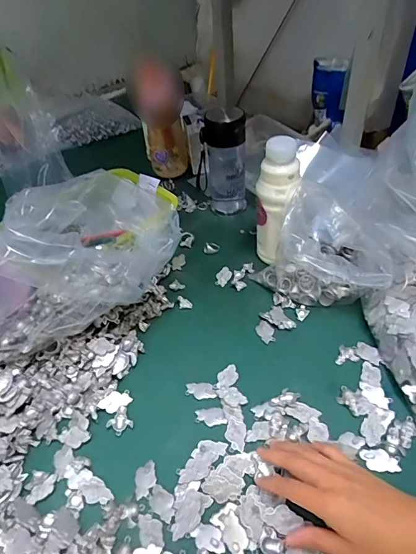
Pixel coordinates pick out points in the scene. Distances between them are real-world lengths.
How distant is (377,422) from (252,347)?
17.0 centimetres

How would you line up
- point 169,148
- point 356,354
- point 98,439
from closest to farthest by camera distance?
point 98,439 → point 356,354 → point 169,148

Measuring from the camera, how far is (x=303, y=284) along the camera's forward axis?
570 millimetres

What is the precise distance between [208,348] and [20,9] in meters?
1.917

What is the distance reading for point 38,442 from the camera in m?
0.448

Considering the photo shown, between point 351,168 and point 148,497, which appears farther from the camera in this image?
point 351,168

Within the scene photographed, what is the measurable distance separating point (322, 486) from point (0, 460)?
326 millimetres

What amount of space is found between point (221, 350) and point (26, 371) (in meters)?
0.244

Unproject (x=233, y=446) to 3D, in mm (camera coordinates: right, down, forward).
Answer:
(27, 184, 431)

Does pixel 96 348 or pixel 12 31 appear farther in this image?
pixel 12 31

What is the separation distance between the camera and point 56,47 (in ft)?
6.075

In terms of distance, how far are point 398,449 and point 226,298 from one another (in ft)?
0.950

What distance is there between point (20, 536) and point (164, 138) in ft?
2.243

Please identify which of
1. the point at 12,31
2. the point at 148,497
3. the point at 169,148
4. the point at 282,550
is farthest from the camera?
the point at 12,31

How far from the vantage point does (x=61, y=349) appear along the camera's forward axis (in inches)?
20.01

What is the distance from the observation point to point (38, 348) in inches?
19.18

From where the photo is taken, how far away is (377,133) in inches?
76.93

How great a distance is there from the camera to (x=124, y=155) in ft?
3.291

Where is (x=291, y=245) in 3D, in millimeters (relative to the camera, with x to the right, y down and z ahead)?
(112, -43, 534)

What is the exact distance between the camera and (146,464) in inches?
16.74

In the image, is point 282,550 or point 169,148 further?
point 169,148

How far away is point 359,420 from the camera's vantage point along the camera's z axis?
44.1 cm

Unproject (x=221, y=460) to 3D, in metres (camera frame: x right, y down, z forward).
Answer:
(0.015, 0.193, 0.420)
